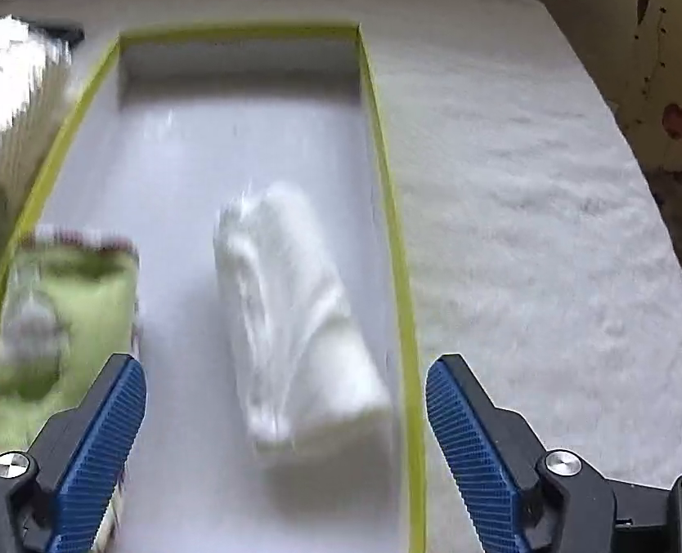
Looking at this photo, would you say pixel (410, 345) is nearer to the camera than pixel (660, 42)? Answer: Yes
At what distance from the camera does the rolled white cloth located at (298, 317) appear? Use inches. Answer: 6.6 inches
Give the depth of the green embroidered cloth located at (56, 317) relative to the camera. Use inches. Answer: 5.8 inches
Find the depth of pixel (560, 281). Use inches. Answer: 8.5 inches
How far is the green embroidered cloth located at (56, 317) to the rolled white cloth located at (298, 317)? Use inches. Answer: 3.2 inches
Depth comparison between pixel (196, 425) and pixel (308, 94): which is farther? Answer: Pixel (308, 94)
